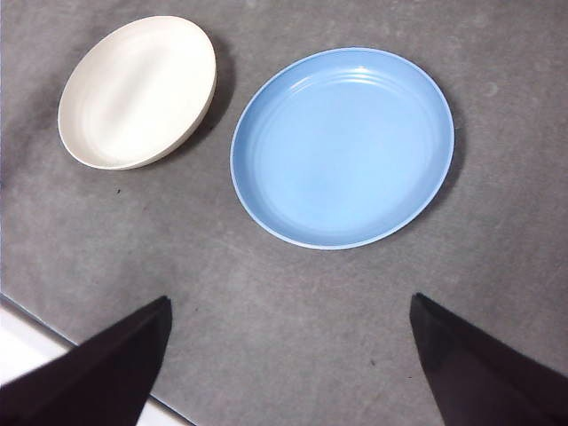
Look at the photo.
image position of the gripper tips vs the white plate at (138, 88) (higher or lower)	Lower.
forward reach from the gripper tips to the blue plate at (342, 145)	270 millimetres.
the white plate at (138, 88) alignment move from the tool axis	Left by 180 millimetres, then up by 36 millimetres.
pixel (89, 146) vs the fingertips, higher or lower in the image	Higher.
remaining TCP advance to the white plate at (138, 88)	391 millimetres.
